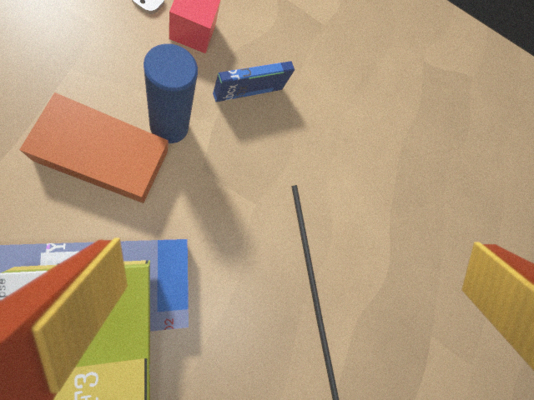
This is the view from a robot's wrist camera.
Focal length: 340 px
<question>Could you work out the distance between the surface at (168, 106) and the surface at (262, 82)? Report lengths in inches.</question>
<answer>3.5in.</answer>
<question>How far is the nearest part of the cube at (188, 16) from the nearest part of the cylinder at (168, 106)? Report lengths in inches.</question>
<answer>2.1in.</answer>
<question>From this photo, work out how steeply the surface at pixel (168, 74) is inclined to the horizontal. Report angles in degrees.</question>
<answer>0°.</answer>
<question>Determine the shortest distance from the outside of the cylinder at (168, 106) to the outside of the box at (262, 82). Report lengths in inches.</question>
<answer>1.0in.</answer>
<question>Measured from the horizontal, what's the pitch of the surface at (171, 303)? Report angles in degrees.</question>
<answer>0°.</answer>
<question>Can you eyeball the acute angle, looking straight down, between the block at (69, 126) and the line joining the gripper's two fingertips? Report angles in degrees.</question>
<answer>18°.</answer>
